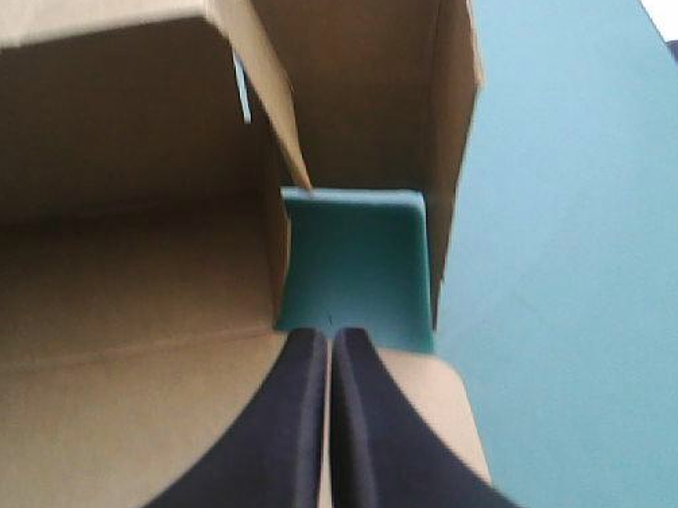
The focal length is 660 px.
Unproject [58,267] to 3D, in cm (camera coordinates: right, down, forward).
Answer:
(-16.8, 0.8, 39.8)

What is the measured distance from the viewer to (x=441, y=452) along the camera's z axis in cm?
8.3

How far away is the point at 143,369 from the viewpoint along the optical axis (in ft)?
1.198

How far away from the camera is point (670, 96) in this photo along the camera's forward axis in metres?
0.486

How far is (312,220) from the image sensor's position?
42.0 cm

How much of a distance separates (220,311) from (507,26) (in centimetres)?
32.8

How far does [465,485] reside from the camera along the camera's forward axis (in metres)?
0.075

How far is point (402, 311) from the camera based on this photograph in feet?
1.271

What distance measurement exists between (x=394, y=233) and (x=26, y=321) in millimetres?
221

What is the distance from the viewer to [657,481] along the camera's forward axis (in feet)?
1.124

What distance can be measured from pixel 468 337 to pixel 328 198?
12.4cm

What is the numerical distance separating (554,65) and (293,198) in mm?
232

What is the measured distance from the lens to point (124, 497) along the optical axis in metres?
0.330

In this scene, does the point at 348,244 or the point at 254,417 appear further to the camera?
the point at 348,244

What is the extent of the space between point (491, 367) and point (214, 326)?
0.506 feet

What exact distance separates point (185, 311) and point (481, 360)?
168 millimetres

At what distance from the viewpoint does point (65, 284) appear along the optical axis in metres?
0.392

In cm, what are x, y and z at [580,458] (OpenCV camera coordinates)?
(12.0, 10.1, 34.8)

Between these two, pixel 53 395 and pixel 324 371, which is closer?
pixel 324 371

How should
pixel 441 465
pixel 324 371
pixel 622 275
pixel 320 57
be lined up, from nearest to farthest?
pixel 441 465
pixel 324 371
pixel 320 57
pixel 622 275

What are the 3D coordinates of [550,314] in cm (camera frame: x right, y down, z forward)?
(12.0, 3.4, 38.9)

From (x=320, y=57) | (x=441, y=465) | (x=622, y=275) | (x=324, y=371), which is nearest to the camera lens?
(x=441, y=465)
